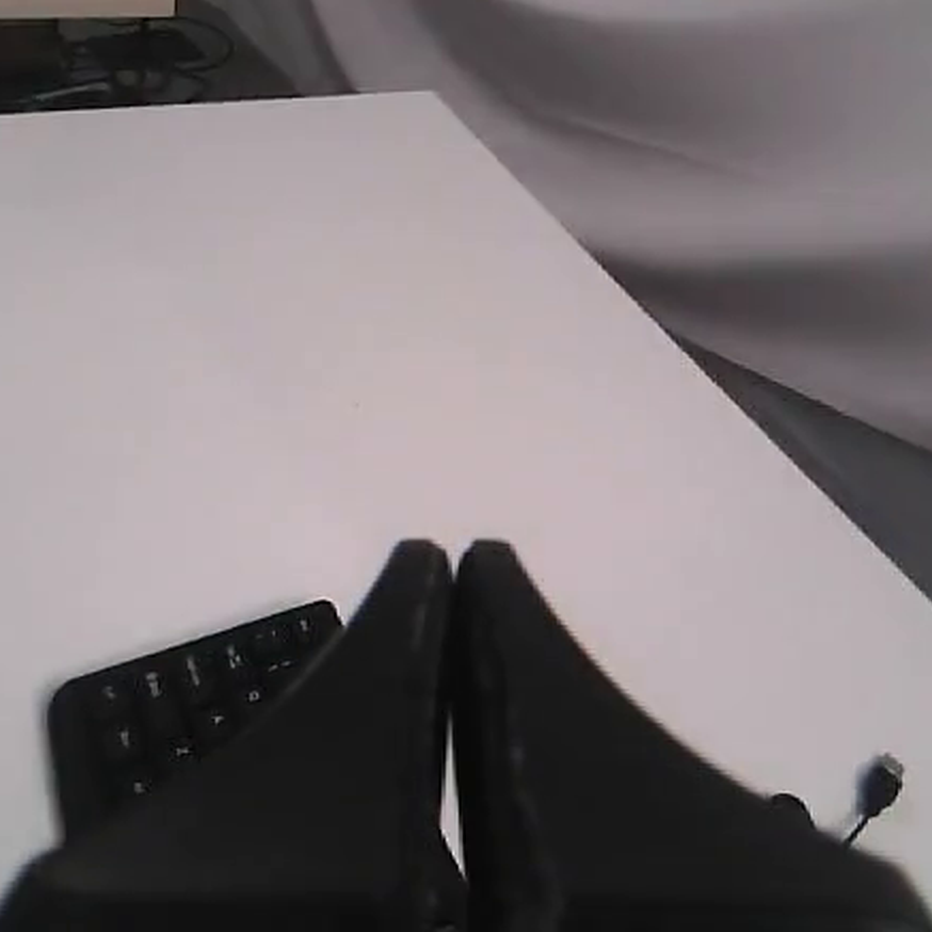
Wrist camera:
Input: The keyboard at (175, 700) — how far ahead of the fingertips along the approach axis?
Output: 0.313 m
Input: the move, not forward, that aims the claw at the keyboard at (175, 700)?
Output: 0.122 m left; 0.242 m down
